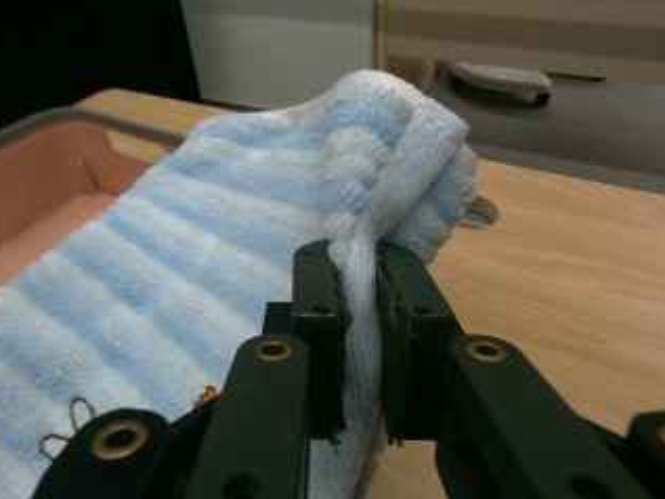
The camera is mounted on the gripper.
Prompt: Estimate the camera's range to pixel (512, 386). Use mm. Roughly is fine. Number only.
Response: 62

Prompt: Find the towel and give the pixel.
Response: (215, 208)

Prompt: I want to know how far pixel (231, 250) is from pixel (609, 261). Use mm. Roughly is fine. Number only.
Response: 299

